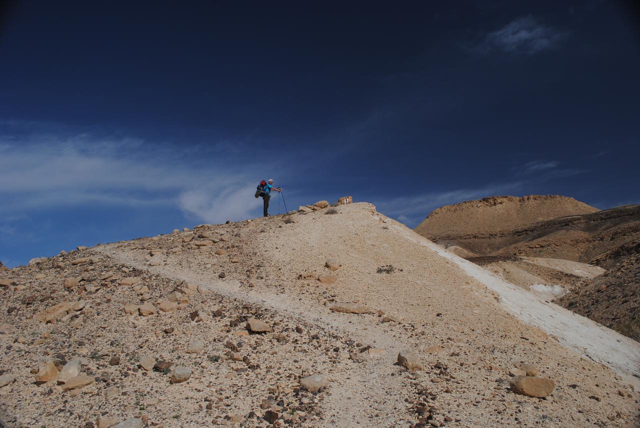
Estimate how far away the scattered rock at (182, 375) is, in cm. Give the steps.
Endpoints: (170, 375), (191, 374)
Real size ≈ 34.6 cm
Apparent size = sqrt((191 - 170)^2 + (375 - 374)^2) = 21 px
Focal length ≈ 390 px
Depth = focal length * real size / apparent size = 390 * 34.6 / 21 = 642.6 cm
